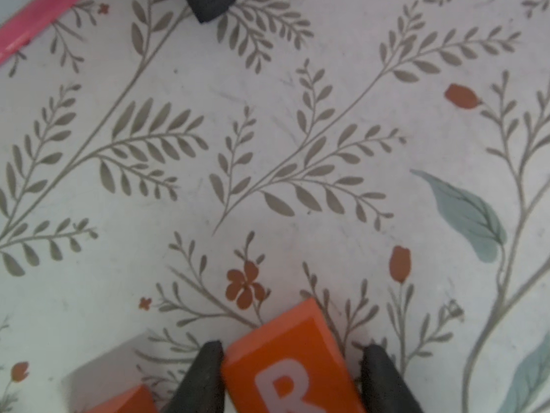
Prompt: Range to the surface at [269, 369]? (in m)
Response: 0.091 m

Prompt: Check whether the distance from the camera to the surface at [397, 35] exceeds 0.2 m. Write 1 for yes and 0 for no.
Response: 0

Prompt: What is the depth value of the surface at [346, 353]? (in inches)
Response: 4.0 in

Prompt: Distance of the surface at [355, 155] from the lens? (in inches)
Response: 4.0 in

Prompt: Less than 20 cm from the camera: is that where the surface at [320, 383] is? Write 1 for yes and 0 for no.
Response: 1

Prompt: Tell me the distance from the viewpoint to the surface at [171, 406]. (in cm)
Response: 7.6 cm

